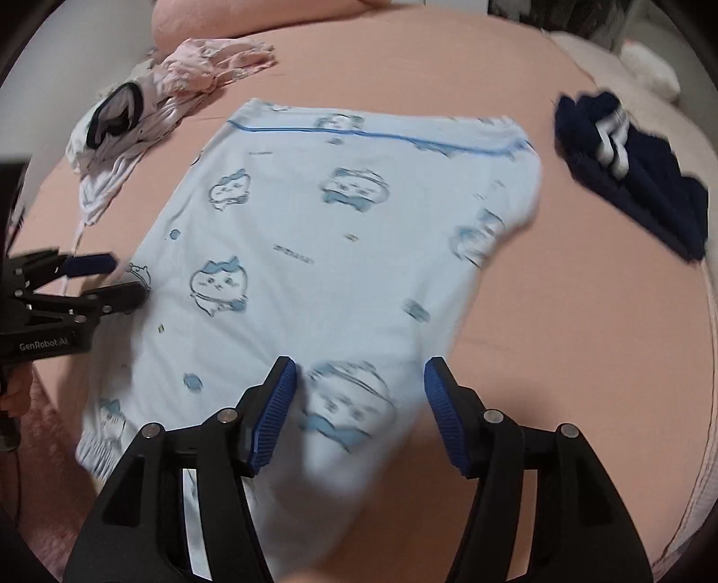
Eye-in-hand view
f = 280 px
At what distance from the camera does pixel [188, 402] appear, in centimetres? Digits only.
12
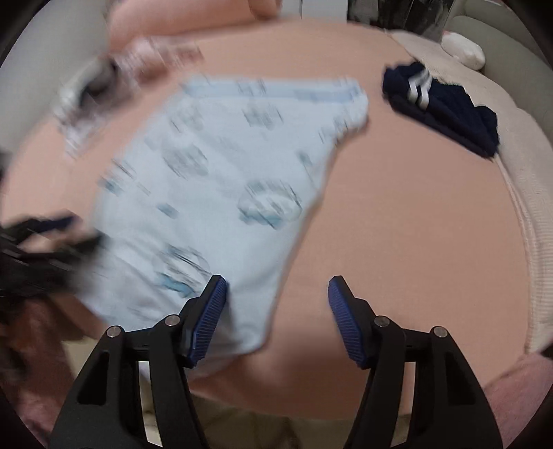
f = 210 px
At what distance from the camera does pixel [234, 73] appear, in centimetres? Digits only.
29
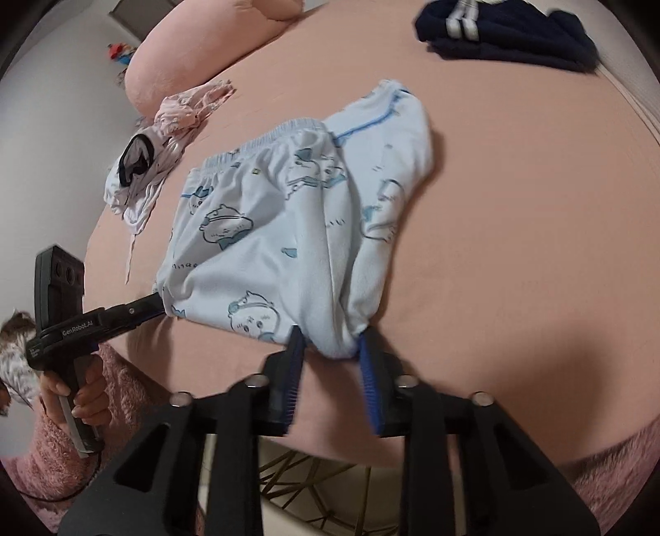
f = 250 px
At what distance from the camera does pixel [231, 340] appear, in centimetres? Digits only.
17
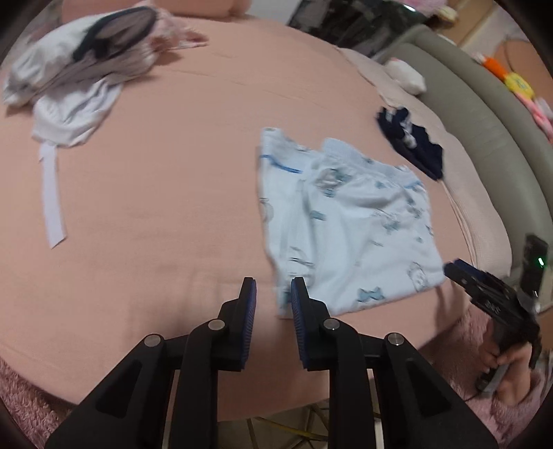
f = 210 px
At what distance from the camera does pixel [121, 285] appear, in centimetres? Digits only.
10
